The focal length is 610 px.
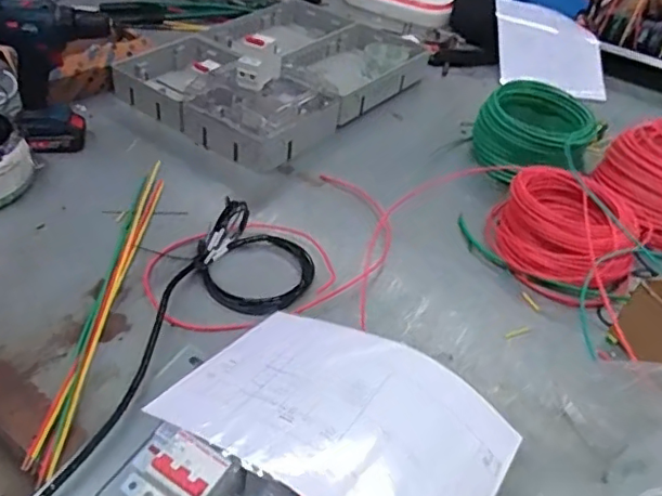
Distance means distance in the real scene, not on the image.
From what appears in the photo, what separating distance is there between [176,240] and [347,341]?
0.932 ft

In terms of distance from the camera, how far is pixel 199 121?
0.929 m

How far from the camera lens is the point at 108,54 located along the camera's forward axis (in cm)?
103.2

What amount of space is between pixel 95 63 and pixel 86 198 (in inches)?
12.03

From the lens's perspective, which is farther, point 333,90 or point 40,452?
point 333,90

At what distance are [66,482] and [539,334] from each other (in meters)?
0.528

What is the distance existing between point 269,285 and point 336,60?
0.643 meters

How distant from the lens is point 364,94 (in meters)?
1.057

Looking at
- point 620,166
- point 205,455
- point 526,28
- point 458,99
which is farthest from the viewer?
point 526,28

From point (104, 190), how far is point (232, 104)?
0.221 meters

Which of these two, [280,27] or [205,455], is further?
[280,27]

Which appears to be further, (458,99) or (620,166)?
(458,99)

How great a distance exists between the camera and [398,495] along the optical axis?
0.492m

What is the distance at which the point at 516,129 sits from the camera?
98.3 centimetres

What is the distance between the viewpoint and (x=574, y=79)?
4.139 ft

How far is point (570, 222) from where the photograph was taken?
77.8 centimetres

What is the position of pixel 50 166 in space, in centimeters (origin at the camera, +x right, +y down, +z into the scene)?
(-40.1, -11.7, 85.7)

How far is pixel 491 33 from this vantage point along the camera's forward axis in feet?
4.375

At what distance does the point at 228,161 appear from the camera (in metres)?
0.929

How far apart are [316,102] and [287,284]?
0.359 m

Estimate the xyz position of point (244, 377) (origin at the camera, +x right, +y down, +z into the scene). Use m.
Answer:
(-0.079, 0.118, 0.556)

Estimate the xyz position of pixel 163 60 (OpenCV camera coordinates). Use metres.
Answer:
(-0.302, -0.337, 1.083)

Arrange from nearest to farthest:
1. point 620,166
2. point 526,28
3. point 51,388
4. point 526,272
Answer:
point 51,388
point 526,272
point 620,166
point 526,28
